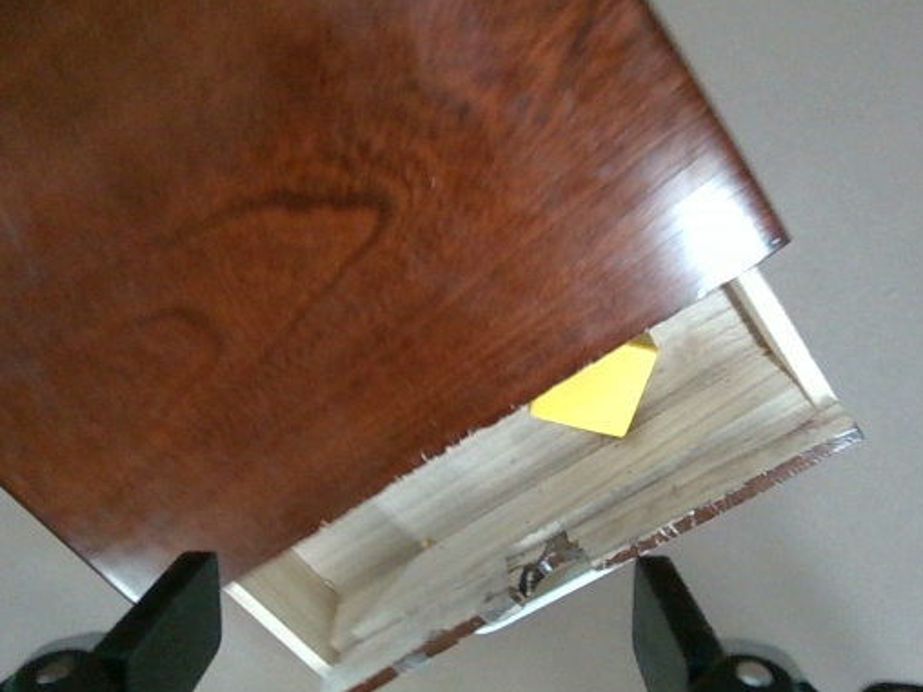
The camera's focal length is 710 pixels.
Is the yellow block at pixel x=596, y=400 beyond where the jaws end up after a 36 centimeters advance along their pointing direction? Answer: no
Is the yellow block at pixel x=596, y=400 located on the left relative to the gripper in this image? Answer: no
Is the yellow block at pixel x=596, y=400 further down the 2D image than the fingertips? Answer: no
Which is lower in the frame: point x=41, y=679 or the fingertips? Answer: point x=41, y=679
